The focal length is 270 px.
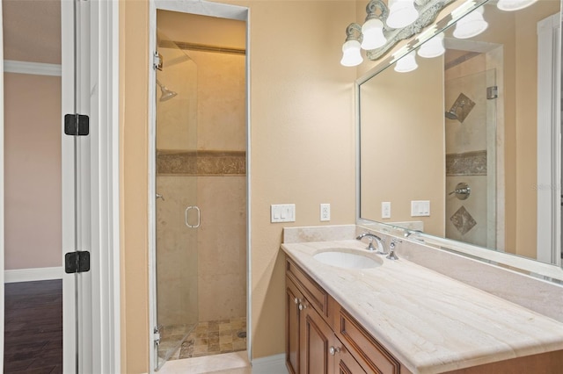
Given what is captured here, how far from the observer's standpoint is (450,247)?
122 centimetres

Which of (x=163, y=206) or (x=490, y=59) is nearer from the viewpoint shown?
(x=490, y=59)

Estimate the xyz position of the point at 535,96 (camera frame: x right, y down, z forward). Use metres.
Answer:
(0.85, -0.30, 0.90)

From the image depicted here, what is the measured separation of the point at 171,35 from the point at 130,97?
3.48ft

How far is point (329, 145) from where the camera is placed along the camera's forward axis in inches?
76.6

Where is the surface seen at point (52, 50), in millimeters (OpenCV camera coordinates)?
(-2126, -1269, 2502)

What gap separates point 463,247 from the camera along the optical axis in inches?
46.0

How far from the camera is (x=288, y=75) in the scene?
1872 mm

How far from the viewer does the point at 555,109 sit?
847 millimetres

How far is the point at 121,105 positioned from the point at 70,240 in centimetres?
75

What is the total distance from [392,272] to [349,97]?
1.28 metres

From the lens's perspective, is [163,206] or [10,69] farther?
[163,206]

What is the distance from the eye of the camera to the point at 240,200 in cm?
257

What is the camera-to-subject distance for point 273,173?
1853mm

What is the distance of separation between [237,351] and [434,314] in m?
1.68

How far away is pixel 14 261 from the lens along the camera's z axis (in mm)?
1938

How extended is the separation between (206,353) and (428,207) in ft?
6.11

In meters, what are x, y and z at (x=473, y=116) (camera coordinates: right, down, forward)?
(0.81, -0.30, 1.14)

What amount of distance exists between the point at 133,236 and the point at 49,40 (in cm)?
233

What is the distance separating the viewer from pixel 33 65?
1.60 m

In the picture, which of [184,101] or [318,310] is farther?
[184,101]

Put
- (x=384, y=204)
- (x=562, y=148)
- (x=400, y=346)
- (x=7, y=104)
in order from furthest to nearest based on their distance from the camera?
(x=384, y=204) → (x=7, y=104) → (x=562, y=148) → (x=400, y=346)

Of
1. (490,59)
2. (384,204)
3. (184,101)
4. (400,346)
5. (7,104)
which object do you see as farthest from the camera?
(184,101)
